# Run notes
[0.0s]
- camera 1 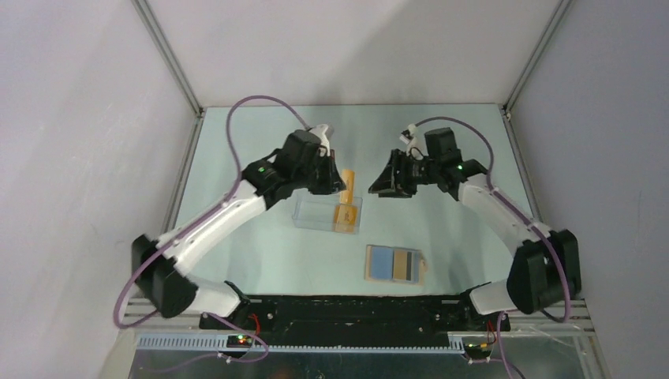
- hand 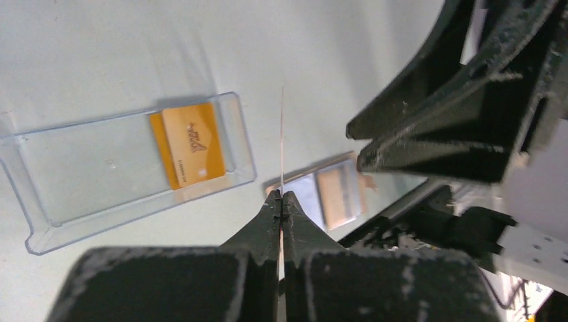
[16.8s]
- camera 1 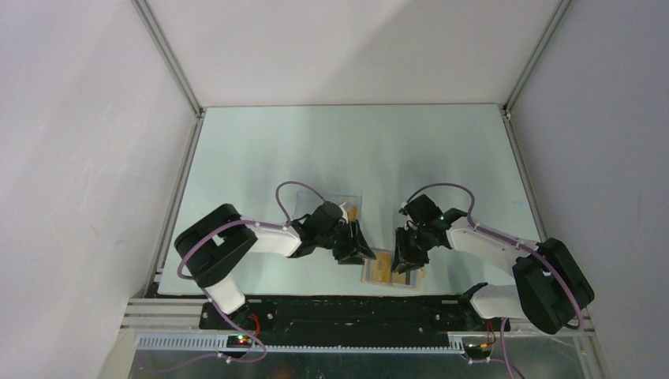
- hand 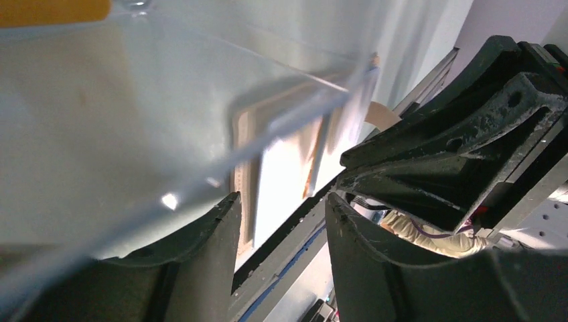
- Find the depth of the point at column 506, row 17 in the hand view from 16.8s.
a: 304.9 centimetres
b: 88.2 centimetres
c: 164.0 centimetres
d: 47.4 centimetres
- d
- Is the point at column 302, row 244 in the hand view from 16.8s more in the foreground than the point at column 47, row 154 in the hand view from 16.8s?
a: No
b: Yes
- a
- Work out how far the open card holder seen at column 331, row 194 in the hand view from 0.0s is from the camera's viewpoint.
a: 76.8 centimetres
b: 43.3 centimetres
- b
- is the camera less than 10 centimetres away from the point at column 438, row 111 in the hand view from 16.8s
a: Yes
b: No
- b
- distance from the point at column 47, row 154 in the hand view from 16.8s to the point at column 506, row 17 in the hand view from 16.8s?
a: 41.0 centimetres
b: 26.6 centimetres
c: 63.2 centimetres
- c
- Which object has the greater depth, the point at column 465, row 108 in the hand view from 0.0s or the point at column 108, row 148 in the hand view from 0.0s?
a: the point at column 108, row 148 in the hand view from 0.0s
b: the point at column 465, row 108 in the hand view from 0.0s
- a
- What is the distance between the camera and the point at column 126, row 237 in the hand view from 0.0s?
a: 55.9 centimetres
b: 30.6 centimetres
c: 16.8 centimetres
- b
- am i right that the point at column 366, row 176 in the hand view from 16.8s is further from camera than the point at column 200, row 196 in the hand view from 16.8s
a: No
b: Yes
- b
